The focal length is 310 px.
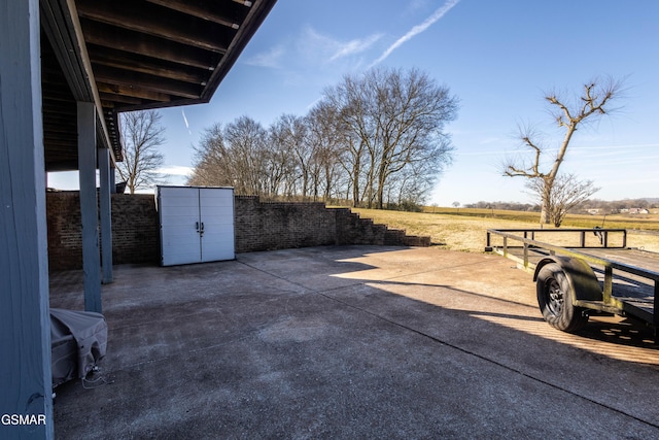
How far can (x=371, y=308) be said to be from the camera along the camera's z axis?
16.4 feet

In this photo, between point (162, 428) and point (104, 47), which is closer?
point (162, 428)

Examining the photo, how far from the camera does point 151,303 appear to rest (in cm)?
544

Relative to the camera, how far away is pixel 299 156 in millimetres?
26422

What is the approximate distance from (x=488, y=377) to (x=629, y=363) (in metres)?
1.65

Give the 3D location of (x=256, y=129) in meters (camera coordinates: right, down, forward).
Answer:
(-6.44, -8.03, 27.53)

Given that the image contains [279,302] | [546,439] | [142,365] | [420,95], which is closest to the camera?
[546,439]

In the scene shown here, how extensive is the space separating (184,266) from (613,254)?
963 centimetres

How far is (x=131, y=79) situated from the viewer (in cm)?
456

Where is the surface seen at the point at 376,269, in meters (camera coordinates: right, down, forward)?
(1.22, 1.29, 8.10)

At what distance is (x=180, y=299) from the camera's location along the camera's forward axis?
5.69 meters

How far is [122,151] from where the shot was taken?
36.6 ft

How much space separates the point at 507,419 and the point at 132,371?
3453 mm

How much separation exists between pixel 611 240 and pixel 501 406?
8.99 meters

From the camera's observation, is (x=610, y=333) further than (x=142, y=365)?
Yes

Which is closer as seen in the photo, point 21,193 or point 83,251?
point 21,193

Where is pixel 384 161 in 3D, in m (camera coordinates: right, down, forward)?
(4.04, -4.31, 22.80)

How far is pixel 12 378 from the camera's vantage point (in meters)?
1.14

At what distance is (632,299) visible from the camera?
3.33 meters

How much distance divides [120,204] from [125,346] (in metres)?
6.89

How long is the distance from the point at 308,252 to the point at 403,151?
1426 centimetres

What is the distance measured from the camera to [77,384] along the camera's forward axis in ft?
9.67

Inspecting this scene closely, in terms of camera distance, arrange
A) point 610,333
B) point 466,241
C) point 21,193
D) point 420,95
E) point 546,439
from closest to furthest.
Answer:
point 21,193
point 546,439
point 610,333
point 466,241
point 420,95
